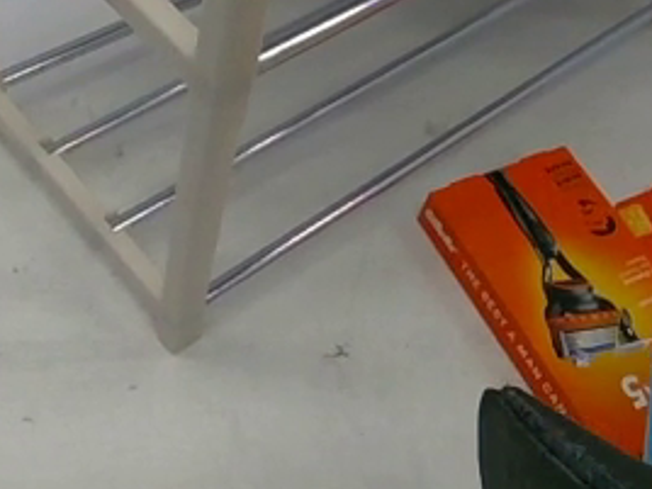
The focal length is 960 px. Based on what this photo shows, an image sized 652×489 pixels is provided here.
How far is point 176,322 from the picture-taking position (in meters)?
0.449

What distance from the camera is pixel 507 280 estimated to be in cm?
50.8

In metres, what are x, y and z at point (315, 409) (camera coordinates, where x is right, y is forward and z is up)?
(-0.006, 0.470, -0.082)

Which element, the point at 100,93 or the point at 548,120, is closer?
the point at 100,93

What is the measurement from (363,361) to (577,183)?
168 mm

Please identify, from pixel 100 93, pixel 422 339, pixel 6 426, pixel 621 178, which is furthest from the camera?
pixel 621 178

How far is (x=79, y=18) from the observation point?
1.919 ft

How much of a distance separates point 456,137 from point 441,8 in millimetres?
121

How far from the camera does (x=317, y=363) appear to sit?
48.5 cm

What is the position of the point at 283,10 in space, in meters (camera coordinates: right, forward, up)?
(-0.028, 0.623, 0.150)

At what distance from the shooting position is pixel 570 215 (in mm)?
542

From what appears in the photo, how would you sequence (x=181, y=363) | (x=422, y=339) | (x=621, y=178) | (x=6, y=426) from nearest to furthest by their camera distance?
1. (x=6, y=426)
2. (x=181, y=363)
3. (x=422, y=339)
4. (x=621, y=178)

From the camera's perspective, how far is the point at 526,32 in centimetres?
66.1

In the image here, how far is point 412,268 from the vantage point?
20.87 inches

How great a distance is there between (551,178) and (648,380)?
0.128 meters

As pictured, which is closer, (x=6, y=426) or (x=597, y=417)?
(x=6, y=426)

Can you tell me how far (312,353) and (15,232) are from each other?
167 mm

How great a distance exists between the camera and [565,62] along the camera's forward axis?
25.24 inches

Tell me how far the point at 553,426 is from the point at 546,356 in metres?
0.374

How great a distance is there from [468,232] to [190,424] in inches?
7.17

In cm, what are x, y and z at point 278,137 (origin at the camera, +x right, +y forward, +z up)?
(-2.8, 56.0, 6.2)

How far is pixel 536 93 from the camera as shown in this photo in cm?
62.9

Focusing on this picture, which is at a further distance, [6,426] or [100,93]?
[100,93]
